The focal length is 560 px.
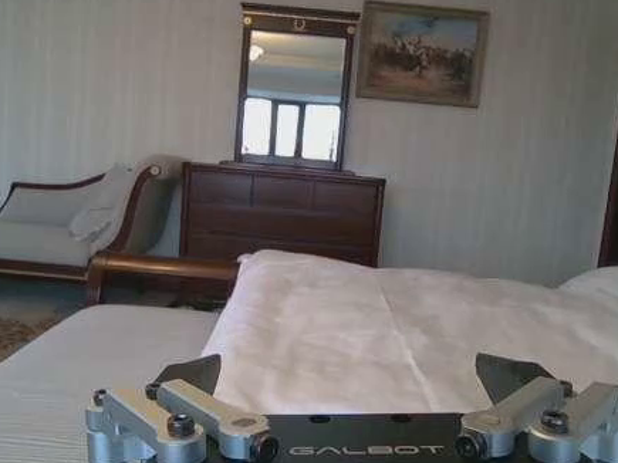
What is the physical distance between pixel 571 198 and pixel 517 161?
44.5cm

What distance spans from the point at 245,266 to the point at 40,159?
2.529 meters

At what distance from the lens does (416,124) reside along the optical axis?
362.7 centimetres

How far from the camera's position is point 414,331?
0.983 metres

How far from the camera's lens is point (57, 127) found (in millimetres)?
3595

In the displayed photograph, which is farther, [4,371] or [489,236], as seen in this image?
[489,236]

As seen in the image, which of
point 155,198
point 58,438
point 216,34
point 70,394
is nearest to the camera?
point 58,438

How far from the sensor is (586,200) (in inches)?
145.11

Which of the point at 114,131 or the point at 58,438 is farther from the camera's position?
the point at 114,131

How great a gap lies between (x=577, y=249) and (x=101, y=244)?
2990 millimetres

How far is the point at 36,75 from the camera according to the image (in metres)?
3.560

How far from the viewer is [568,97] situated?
361.7 cm

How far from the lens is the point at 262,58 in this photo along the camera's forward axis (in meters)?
3.529

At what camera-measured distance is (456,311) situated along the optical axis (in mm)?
1178

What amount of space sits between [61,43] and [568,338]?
350.2cm

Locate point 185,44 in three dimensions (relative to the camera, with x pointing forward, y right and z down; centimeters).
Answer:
(355.2, -77.8, -117.7)

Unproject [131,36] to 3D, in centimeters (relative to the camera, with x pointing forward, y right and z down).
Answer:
(354.2, -111.4, -122.7)

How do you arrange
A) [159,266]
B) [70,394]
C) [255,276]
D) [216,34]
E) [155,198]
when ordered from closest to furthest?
[70,394] < [255,276] < [159,266] < [155,198] < [216,34]

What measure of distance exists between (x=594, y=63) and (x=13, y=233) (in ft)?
12.128

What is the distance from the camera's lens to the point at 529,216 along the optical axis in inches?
145.51

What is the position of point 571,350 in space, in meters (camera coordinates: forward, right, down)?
(0.992, 0.471, 0.213)

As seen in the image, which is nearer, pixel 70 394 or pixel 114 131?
pixel 70 394

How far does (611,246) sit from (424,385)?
3385 mm
